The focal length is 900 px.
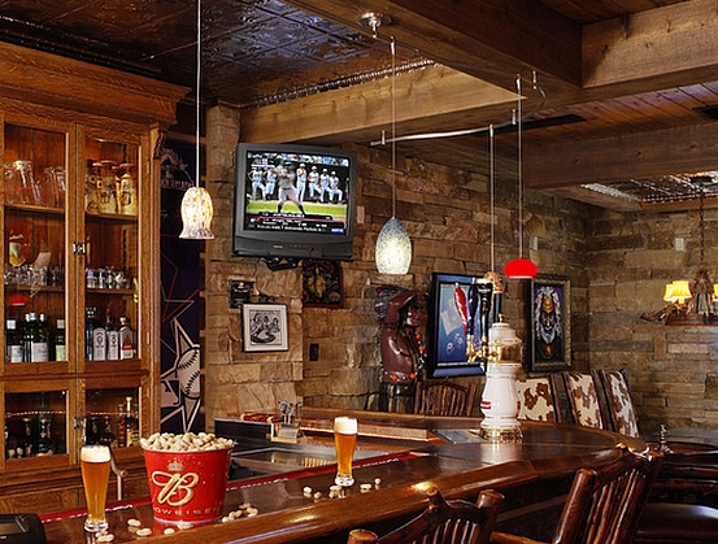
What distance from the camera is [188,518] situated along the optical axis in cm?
203

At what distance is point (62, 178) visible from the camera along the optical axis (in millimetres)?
4191

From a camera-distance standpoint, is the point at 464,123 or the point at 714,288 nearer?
the point at 464,123

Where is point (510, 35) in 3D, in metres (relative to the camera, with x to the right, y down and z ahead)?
(0.62, -0.95, 3.69)

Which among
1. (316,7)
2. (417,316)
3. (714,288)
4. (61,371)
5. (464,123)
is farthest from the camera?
(714,288)

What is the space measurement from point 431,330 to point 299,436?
2.53m

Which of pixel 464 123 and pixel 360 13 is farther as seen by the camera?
pixel 464 123

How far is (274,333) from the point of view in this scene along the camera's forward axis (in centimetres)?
538

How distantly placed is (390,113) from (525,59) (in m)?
1.22

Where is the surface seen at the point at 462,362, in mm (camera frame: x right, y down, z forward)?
(788, 691, 6794)

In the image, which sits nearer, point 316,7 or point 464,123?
point 316,7

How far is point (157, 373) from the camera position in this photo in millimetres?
4433

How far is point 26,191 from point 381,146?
2.68 meters

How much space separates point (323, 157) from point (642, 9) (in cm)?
193

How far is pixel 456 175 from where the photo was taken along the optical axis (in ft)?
22.8

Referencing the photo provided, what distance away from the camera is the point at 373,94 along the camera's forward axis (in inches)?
196

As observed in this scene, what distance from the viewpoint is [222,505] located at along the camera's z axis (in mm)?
2151

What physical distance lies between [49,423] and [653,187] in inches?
210

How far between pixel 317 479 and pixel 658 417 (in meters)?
6.34

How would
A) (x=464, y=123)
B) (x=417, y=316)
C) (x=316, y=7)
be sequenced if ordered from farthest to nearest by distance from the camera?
(x=417, y=316)
(x=464, y=123)
(x=316, y=7)

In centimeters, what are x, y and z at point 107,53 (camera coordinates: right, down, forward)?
(-125, -108, 453)

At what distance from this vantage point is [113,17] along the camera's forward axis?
407cm

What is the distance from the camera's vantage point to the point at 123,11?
3.99 metres
